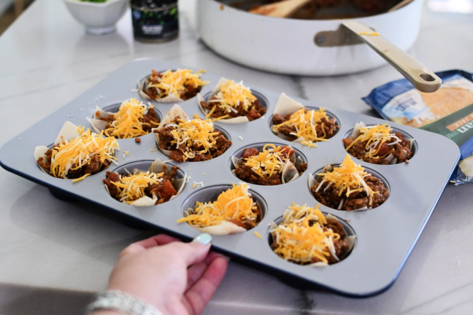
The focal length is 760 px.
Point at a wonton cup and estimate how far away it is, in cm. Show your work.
Location: (309, 237)
Endpoints: (270, 228), (353, 245)
Apparent size = √((353 − 270)² + (245 − 228)²) = 85 px
Real size ≈ 7.0 cm
Distance = focal length × real size ÷ apparent size = 760 × 7.0 ÷ 85 = 62.6 cm
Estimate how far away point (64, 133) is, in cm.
74.7
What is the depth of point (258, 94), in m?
0.838
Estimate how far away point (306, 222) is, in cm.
63.3
